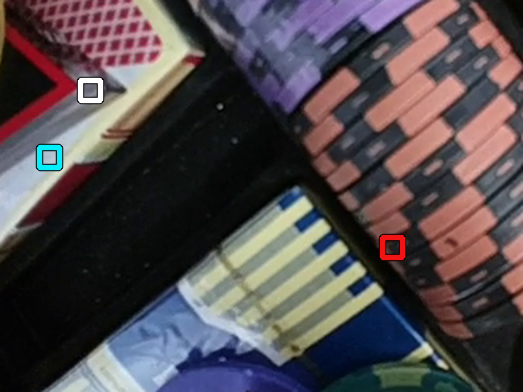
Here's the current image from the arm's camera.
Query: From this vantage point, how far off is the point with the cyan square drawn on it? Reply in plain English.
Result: 11.0 cm or so.
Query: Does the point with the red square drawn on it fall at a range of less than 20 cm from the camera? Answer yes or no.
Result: yes
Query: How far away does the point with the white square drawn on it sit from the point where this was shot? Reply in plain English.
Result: About 9.5 cm from the camera.
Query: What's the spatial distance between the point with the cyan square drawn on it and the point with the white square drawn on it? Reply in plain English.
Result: Somewhere around 2.3 cm.
